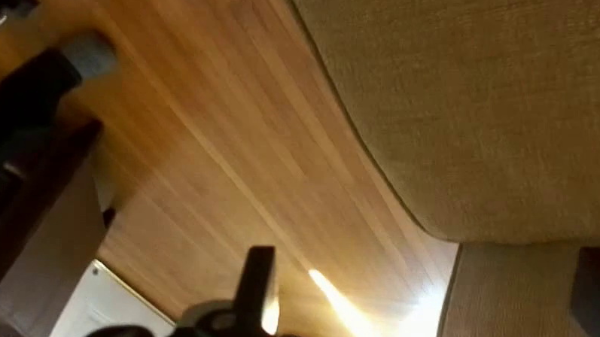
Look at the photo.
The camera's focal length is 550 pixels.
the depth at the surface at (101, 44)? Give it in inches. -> 51.9 in
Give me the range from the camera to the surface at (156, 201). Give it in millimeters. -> 1877 mm
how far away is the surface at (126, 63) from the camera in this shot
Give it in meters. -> 1.378 m
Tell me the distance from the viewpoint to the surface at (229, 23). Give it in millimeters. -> 1151 mm
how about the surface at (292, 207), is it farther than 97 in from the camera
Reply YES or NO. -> NO
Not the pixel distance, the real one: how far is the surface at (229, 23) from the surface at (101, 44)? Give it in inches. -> 14.1 in
